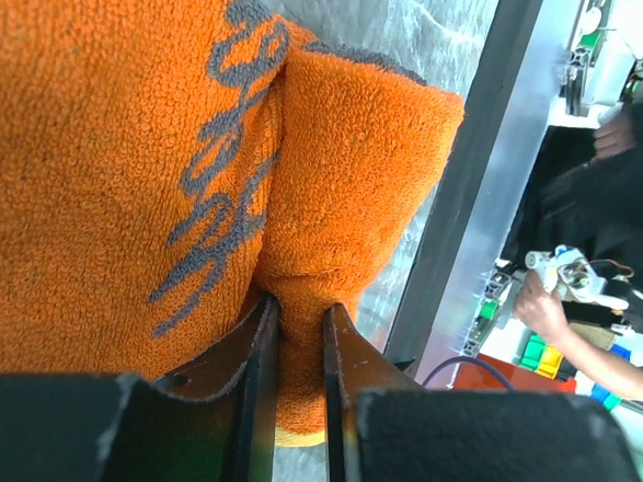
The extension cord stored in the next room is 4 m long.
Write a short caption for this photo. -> A black gripper pinches a folded cloth on a grey surface while someone works in the background.
Find the distance between the point at <288, 58> and the camera. -> 114 mm.
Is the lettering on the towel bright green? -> No, it's grey.
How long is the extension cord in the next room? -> 4 m.
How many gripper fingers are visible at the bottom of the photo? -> Two.
what is distance of the orange towel at pixel <137, 151> to the camera -> 89 mm.
What's the distance between the point at <372, 182> and the point at <154, 29>? -> 62 mm.
How far off is the point at <154, 29> from whoever took this picture? -> 81 mm.
